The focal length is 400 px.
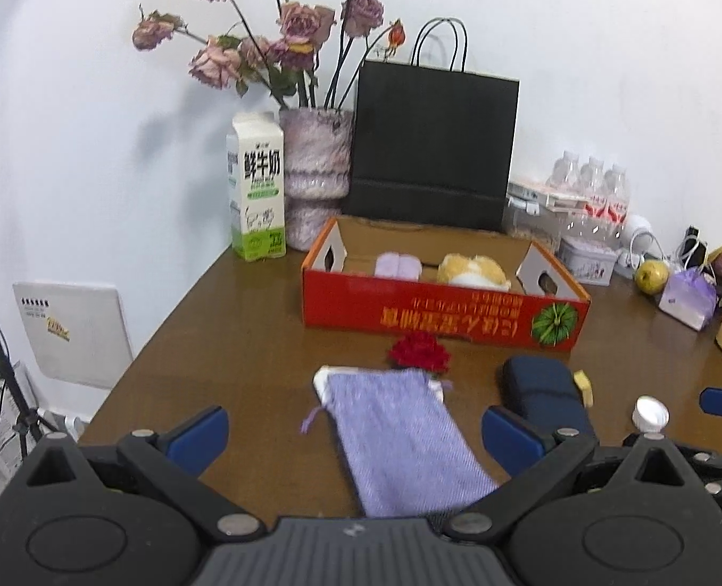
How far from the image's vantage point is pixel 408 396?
31.3 cm

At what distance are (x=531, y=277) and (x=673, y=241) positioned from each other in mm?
524

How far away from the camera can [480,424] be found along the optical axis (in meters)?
0.310

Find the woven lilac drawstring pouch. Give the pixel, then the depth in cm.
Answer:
[401, 435], 27.8 cm

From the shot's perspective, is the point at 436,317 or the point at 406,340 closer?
the point at 406,340

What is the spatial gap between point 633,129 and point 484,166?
40.1 cm

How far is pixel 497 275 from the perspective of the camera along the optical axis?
505mm

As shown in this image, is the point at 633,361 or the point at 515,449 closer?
the point at 515,449

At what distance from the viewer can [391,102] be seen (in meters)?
0.555

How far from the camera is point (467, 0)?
1.813 ft

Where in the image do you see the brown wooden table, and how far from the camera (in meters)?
[231, 340], 0.403 meters

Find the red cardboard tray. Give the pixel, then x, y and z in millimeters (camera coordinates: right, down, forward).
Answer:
(442, 310), at (86, 18, 410)

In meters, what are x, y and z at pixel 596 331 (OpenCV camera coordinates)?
(0.323, 0.049, 0.474)

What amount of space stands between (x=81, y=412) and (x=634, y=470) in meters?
1.388

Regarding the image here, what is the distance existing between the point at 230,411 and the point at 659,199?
92.0 cm

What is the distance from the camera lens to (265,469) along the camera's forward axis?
0.838 ft

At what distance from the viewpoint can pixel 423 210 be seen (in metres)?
0.620

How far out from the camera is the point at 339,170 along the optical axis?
599 mm

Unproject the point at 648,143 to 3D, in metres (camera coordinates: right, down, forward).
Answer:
(0.611, -0.327, 0.636)

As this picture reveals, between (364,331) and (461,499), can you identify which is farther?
(364,331)
